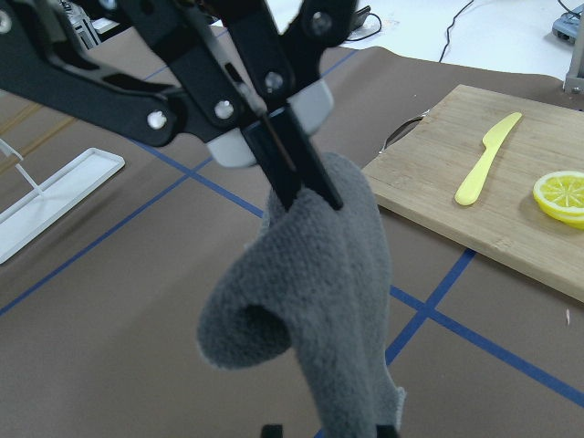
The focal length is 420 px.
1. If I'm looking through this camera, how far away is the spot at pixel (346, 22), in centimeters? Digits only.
12
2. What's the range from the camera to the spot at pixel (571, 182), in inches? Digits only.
16
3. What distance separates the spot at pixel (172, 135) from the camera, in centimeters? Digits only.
13
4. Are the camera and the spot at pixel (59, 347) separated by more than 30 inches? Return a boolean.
False
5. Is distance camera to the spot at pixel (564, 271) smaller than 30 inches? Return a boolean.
True
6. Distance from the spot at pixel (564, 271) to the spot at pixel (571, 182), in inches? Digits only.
4
